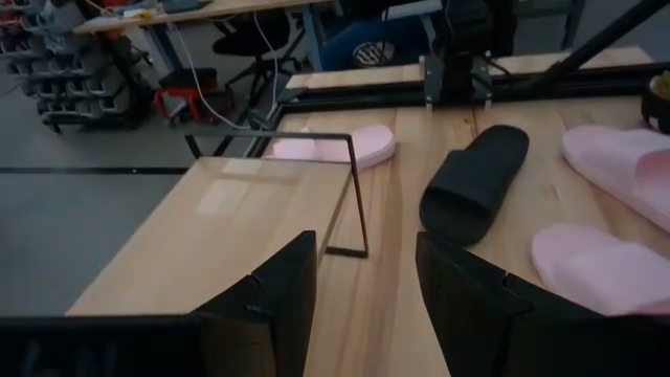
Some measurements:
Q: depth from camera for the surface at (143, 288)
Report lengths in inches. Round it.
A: 11 inches
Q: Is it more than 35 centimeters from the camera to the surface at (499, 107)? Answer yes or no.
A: Yes
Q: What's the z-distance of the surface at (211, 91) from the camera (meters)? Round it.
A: 2.65 meters
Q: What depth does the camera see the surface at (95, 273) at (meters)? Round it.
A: 1.66 meters
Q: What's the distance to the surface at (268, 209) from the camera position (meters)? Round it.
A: 0.33 meters
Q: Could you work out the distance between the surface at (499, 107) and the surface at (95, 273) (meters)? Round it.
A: 1.90 meters
